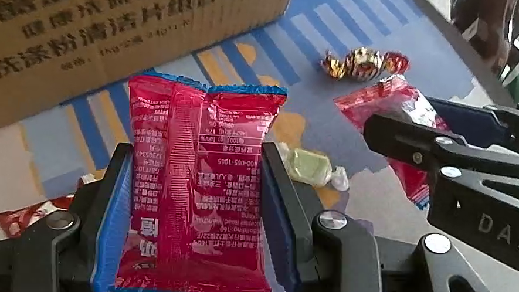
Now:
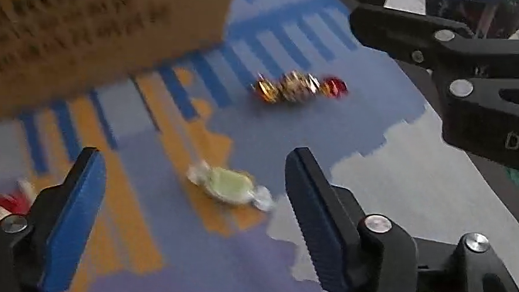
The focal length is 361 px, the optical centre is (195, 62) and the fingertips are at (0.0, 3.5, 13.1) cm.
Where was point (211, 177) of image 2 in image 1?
[291, 159]
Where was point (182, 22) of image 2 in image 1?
out of view
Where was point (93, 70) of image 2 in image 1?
[156, 49]
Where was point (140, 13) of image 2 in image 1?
out of view
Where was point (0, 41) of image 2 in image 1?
[61, 19]
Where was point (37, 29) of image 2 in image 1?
[105, 4]
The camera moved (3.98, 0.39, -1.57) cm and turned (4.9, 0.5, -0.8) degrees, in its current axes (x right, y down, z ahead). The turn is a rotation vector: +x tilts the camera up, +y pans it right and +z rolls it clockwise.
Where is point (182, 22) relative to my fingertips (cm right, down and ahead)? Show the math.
Match in image 1: out of view, so can't triangulate
Estimated depth ≈ 22.1 cm
Right of the camera = (x - centre x) × depth / focal length = (182 - 195) × 22.1 / 361 = -0.8 cm
Down from the camera = (y - centre y) × depth / focal length = (22 - 62) × 22.1 / 361 = -2.4 cm
From the fingertips = (right, down, depth) - fingertips = (-0.8, -2.4, 22.1) - (0.0, 3.5, 13.1) = (-0.8, -5.9, 9.0) cm
Between the fingers? no
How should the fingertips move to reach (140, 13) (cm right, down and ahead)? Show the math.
Match in image 1: out of view, so can't triangulate
Estimated depth ≈ 19.7 cm
Right of the camera = (x - centre x) × depth / focal length = (140 - 195) × 19.7 / 361 = -3.0 cm
Down from the camera = (y - centre y) × depth / focal length = (13 - 62) × 19.7 / 361 = -2.7 cm
From the fingertips = (right, down, depth) - fingertips = (-3.0, -2.7, 19.7) - (0.0, 3.5, 13.1) = (-3.0, -6.2, 6.6) cm
Between the fingers? no
